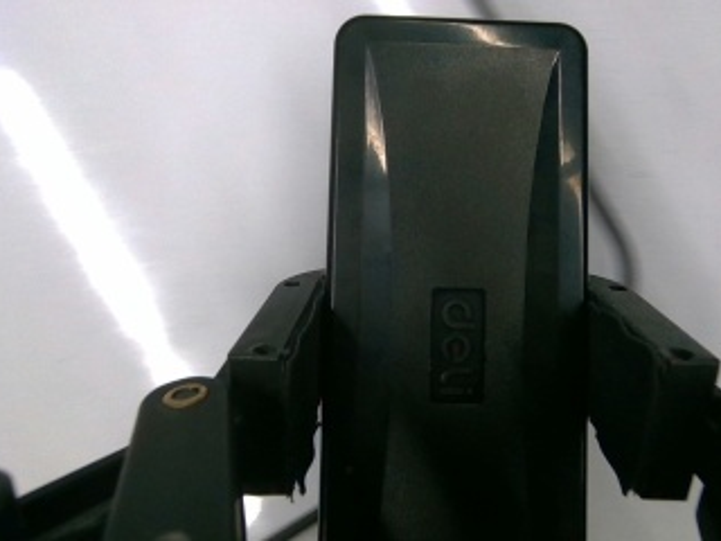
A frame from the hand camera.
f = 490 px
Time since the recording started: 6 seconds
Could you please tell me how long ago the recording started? 6 seconds ago
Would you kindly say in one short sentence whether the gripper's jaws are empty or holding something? The jaws are holding something between them.
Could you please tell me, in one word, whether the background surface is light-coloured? Yes
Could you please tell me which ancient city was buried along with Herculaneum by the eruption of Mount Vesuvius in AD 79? Pompeii
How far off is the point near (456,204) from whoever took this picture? about 7.8 cm
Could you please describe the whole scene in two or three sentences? A black gripper has its two jaws on either side of a dark, rectangular object with rounded corners and the word "deli" on it. Behind it is a pale, shiny surface with a bright streak of reflected light on the left. Part of a dark cable can also be seen.
